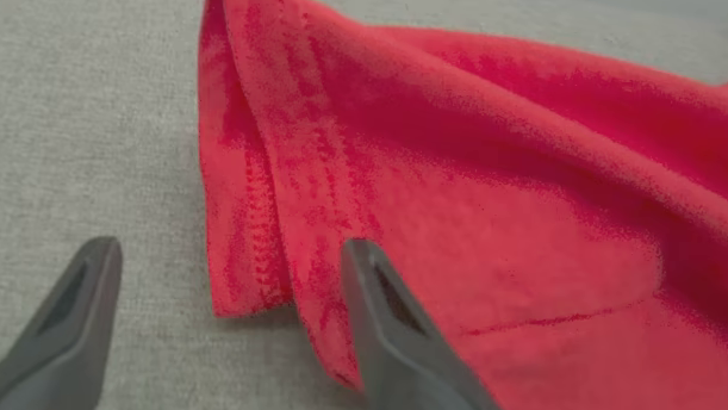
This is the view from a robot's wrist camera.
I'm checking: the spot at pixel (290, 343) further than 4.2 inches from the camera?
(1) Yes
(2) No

(1)

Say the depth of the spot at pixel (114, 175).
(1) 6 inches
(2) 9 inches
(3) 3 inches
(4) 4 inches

(1)

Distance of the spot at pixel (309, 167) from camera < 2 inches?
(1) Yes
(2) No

(2)

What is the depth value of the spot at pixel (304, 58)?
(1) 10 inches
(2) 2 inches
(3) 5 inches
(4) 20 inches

(3)

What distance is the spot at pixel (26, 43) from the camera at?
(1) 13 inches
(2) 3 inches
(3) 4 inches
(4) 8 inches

(4)

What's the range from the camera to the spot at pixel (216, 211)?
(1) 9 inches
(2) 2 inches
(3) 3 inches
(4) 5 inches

(4)

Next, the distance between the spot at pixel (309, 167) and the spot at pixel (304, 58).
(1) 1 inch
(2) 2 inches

(1)

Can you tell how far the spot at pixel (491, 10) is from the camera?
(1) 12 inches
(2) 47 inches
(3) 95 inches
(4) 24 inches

(1)

